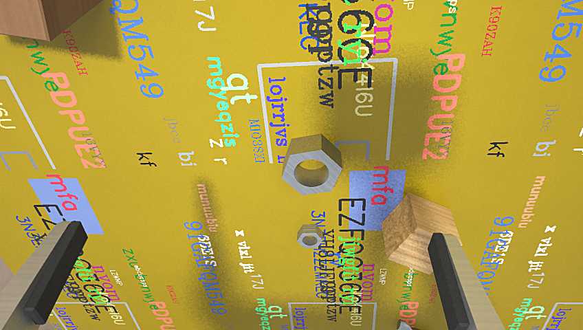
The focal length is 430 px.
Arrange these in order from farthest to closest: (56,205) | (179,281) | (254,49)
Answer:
(179,281) > (56,205) > (254,49)

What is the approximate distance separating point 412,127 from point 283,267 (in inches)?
4.89

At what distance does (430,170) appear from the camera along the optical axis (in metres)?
0.216

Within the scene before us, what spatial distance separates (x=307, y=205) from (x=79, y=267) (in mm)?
161

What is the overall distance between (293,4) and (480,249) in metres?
0.177

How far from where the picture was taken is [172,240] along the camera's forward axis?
259 mm

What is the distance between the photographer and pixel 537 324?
11.57 inches

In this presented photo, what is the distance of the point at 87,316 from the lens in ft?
1.037

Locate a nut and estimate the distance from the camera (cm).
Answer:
[314, 177], 21.4 cm

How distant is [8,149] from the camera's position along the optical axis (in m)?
0.221

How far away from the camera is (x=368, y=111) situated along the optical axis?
0.646ft

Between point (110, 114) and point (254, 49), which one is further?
point (110, 114)

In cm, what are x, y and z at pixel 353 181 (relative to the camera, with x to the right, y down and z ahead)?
(3.3, 0.9, 22.3)

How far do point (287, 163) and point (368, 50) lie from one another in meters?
0.062

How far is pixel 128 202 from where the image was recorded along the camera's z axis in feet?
0.790

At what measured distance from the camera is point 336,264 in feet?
0.870

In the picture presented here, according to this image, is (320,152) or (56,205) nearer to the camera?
(320,152)

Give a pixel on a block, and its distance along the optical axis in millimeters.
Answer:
(415,231), 206 millimeters

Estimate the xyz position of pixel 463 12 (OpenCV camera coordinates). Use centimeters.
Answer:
(6.7, -6.0, 16.7)
